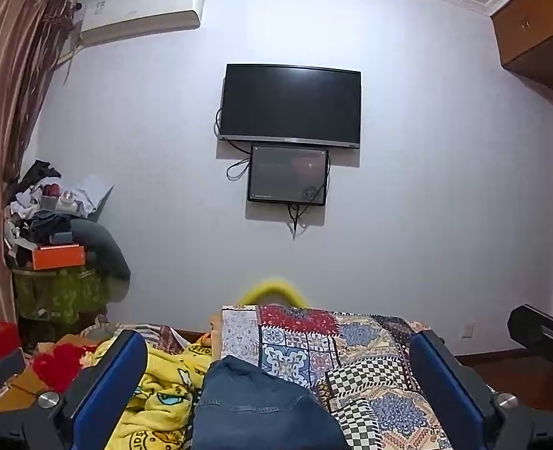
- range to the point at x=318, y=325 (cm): 92
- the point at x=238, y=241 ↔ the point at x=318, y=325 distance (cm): 88
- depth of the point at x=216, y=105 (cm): 167
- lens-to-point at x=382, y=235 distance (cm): 169
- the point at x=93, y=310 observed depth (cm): 150
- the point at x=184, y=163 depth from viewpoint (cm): 169
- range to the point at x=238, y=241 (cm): 171
